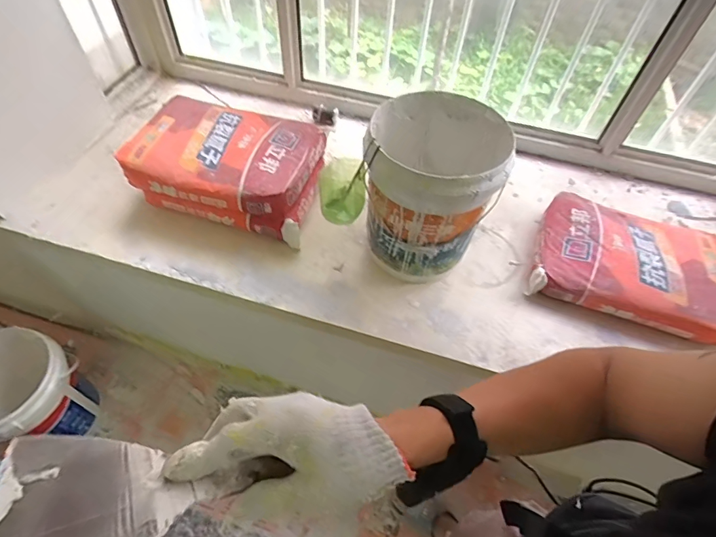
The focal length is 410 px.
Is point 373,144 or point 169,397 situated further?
point 169,397

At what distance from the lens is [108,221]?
3.702 ft

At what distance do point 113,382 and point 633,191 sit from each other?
189.3 cm

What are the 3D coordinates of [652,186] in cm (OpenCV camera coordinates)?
(95.4, -26.4, 134.2)

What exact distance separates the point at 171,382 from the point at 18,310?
75.5cm

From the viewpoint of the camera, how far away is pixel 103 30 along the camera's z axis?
143.0 cm

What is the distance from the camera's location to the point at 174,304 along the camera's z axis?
1191mm

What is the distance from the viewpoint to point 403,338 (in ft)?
3.091

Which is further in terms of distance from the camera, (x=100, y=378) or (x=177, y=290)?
(x=100, y=378)

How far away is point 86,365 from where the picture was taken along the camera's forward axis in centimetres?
154.1

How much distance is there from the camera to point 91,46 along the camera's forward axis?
4.806ft

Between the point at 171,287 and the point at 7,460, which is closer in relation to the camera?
the point at 7,460

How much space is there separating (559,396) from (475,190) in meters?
0.502

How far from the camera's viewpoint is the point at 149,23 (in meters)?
1.429

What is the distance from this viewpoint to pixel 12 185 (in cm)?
110.8

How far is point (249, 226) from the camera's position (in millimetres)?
1075

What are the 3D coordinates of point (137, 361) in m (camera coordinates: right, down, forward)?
(-0.820, 0.344, 1.541)

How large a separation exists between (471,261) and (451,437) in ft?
2.674

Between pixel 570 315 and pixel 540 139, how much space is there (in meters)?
0.649

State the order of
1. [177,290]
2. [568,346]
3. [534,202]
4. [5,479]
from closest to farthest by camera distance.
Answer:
[5,479], [568,346], [177,290], [534,202]

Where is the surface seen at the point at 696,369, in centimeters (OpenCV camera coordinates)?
(24.4, 7.2, 29.9)

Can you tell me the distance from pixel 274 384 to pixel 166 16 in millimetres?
1331

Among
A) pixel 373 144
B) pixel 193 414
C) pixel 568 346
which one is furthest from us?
pixel 193 414
